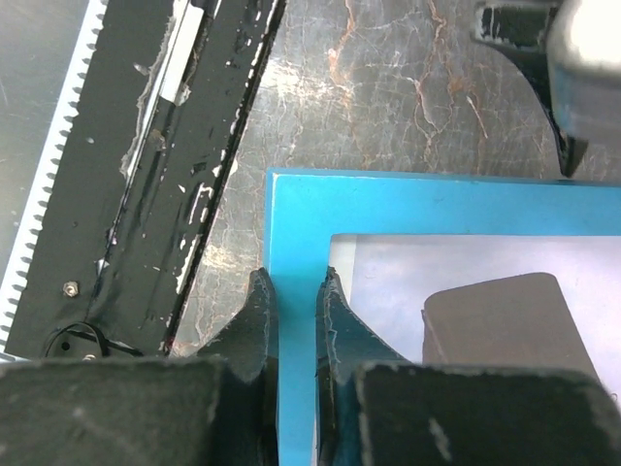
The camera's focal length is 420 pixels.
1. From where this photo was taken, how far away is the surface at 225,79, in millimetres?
The depth is 303 millimetres.
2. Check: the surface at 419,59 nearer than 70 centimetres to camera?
yes
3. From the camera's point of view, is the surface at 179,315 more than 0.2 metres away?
yes
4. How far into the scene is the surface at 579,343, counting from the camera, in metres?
0.19 metres from the camera.
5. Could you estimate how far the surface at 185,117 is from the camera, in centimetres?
I'd estimate 30 centimetres.
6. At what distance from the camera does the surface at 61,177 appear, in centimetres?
30 centimetres.
